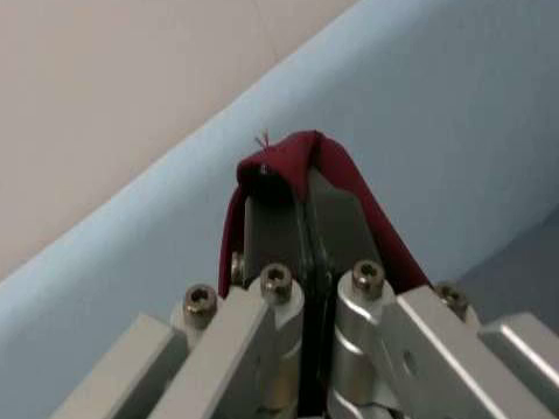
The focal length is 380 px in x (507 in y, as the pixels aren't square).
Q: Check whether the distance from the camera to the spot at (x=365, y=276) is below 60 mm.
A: no
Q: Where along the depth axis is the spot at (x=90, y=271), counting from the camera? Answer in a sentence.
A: The camera depth at the spot at (x=90, y=271) is 565 mm.
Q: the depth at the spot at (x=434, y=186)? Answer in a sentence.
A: The picture puts the spot at (x=434, y=186) at a depth of 606 mm.
